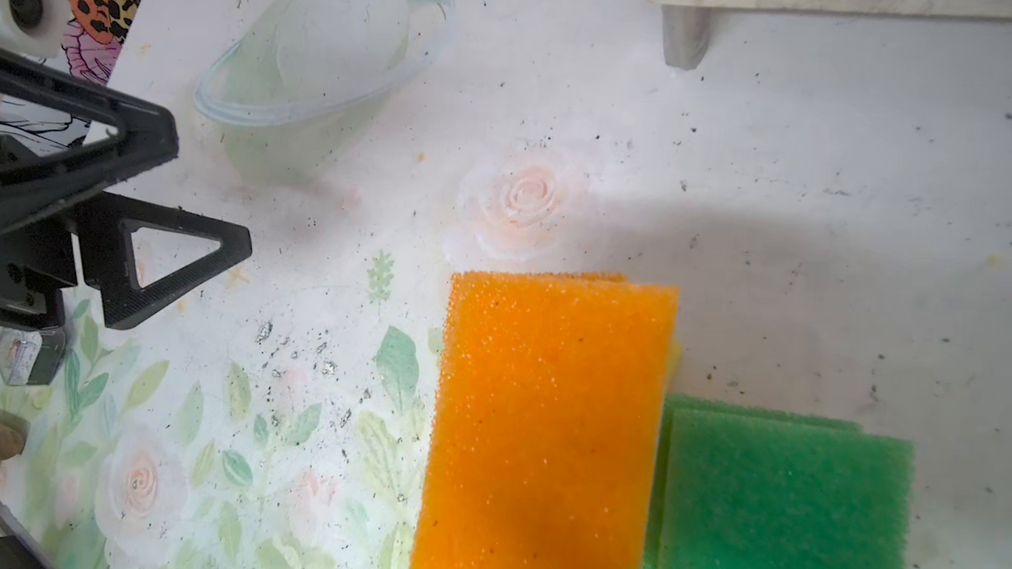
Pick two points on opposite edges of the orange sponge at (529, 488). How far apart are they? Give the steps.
Real size ≈ 6.6 cm
Edges: (427, 475), (647, 504)
Size in the image = √((647 − 427)² + (504 − 475)²) = 222 px
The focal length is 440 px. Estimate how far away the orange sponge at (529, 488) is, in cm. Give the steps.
Depth = focal length × real size / size in the image = 440 × 6.6 / 222 = 13.1 cm
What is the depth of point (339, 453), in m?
0.28
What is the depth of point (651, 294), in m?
0.13
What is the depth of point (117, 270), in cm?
21.7
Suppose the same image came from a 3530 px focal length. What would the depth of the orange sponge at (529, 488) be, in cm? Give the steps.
Depth = focal length × real size / size in the image = 3530 × 6.6 / 222 = 104.9 cm
